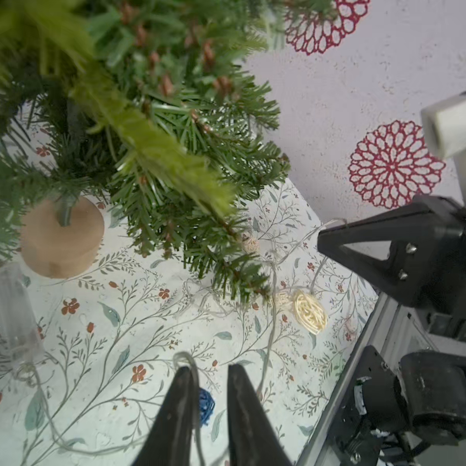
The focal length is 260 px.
The cream ball @ (309, 313) — how far ahead of the fingertips along the approach axis?
about 0.268 meters
Compared with the jaws, is the cream ball @ (309, 313) on the left or the right?
right
